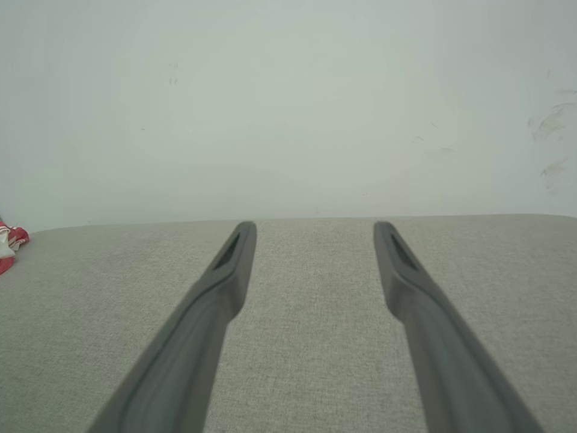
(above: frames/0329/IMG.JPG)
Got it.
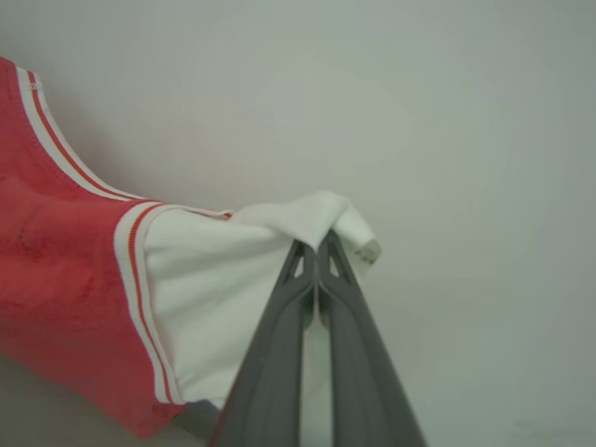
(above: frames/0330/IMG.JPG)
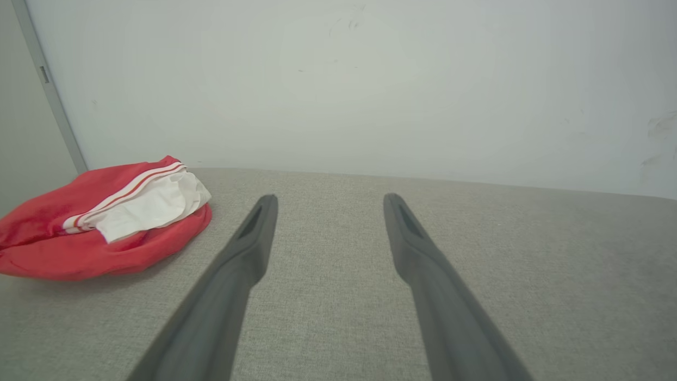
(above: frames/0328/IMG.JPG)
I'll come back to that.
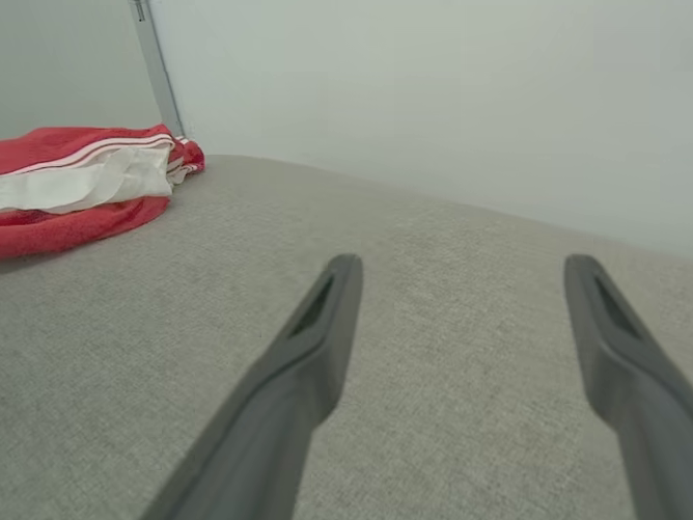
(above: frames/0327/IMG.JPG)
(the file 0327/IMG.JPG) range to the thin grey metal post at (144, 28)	950 millimetres
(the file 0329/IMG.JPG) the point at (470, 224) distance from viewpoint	418 millimetres
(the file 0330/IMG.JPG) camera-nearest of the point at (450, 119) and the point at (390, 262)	The point at (450, 119)
